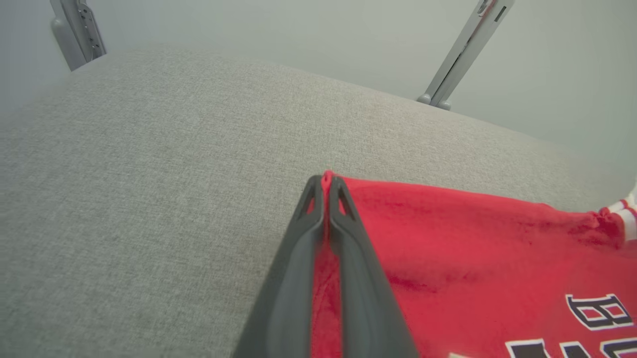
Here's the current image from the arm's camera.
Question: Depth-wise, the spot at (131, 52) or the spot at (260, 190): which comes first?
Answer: The spot at (260, 190) is closer to the camera.

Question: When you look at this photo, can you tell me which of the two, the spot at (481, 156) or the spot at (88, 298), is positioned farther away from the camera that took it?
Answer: Probably the spot at (481, 156).

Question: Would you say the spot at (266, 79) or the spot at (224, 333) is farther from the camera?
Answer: My answer is the spot at (266, 79).

